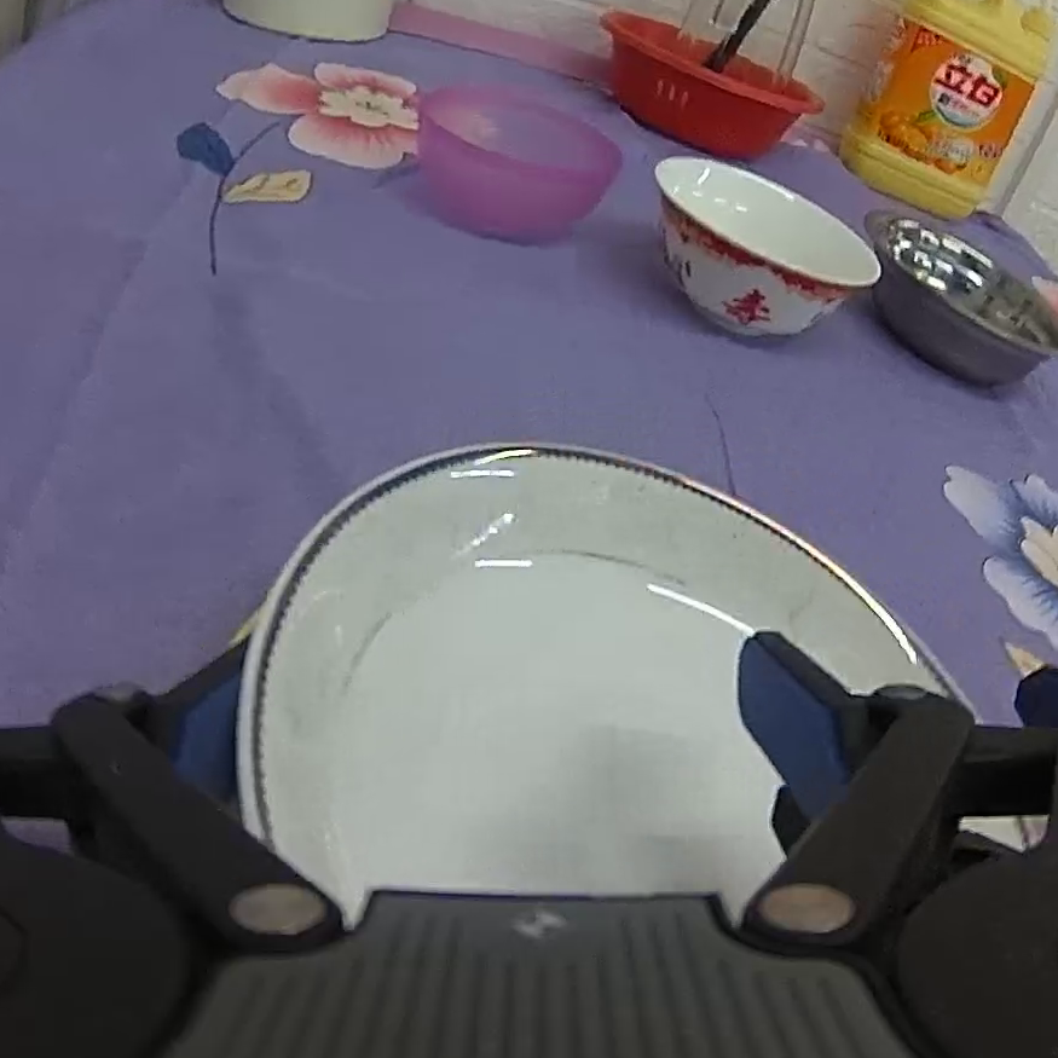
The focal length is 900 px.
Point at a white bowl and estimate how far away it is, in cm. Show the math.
Pixel: (757, 259)
Edge pixels: (662, 209), (839, 303)
Apparent size = sqrt((839 - 662)**2 + (303 - 209)**2) = 200 px
True size ~ 8.5 cm
Distance = focal length * true size / apparent size = 900 * 8.5 / 200 = 38.2 cm
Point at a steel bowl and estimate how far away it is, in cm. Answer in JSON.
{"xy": [1005, 341], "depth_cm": 41.5}
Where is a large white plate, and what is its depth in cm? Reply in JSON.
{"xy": [489, 674], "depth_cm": 16.0}
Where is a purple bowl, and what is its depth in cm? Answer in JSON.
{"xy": [508, 167], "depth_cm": 36.7}
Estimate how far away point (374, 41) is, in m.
0.621
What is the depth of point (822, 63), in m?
0.776
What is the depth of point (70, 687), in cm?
16.6
